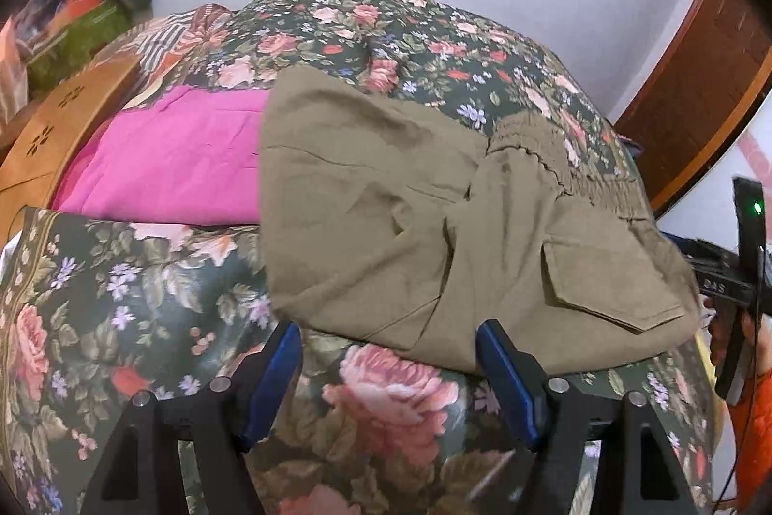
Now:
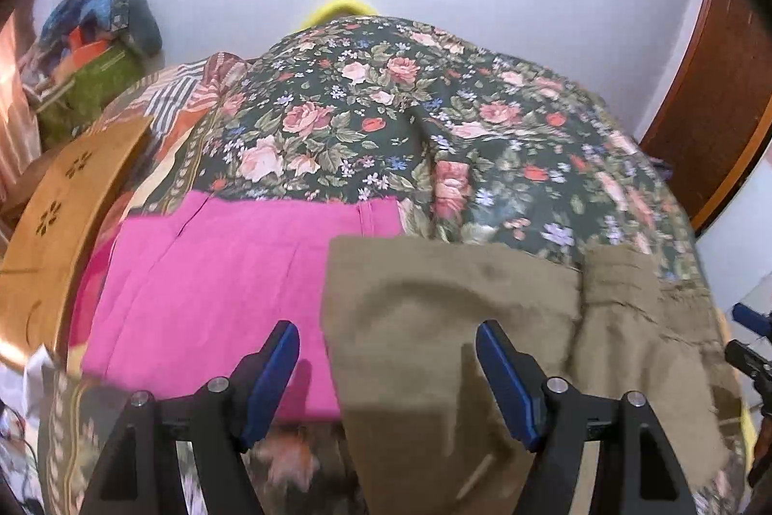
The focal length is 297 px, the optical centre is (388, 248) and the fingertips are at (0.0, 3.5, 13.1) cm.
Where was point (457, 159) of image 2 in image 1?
[389, 59]
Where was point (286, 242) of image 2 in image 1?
[245, 108]
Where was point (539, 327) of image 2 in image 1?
[434, 147]
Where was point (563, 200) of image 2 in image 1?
[481, 93]
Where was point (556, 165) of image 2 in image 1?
[480, 72]
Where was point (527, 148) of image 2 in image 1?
[455, 60]
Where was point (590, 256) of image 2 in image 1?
[498, 125]
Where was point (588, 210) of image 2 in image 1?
[506, 104]
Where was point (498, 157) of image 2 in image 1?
[427, 62]
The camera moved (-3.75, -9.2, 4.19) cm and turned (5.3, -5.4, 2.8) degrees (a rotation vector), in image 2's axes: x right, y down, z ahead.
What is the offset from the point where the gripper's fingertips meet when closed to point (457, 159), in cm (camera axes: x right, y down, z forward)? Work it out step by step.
In image 1: (389, 59)
Lens distortion: too large to triangulate
Estimated depth ≈ 22.7 cm
Right of the camera ≈ 5.6 cm
Down from the camera ≈ -7.2 cm
Offset = (right, down, depth) - fingertips = (5.6, -7.2, 22.7) - (0.0, 3.5, 13.1) = (5.6, -10.7, 9.6) cm
Between the fingers? no
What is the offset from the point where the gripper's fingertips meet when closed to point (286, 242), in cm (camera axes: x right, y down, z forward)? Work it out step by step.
In image 1: (245, 108)
Lens distortion: too large to triangulate
Estimated depth ≈ 19.8 cm
Right of the camera ≈ -7.1 cm
Down from the camera ≈ -0.5 cm
Offset = (right, down, depth) - fingertips = (-7.1, -0.5, 19.8) - (0.0, 3.5, 13.1) = (-7.1, -4.0, 6.7) cm
Between the fingers? no
